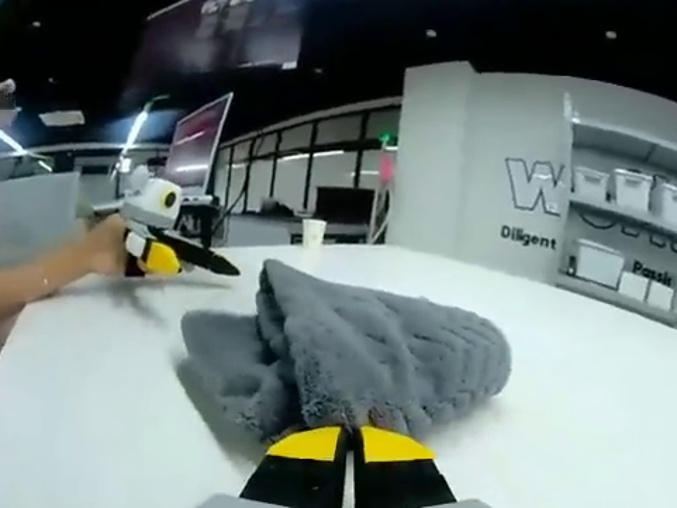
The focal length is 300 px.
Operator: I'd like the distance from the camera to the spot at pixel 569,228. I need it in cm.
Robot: 192.5 centimetres from the camera.
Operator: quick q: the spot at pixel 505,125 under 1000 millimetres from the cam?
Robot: No
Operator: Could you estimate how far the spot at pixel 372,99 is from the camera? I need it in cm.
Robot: Looks like 354.8 centimetres.
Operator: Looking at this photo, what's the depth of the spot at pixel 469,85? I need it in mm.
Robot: I'd say 2354 millimetres.
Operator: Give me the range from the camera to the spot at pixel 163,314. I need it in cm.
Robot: Close to 28.2 centimetres.
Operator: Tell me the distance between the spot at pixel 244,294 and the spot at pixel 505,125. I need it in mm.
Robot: That's roughly 2789 millimetres.
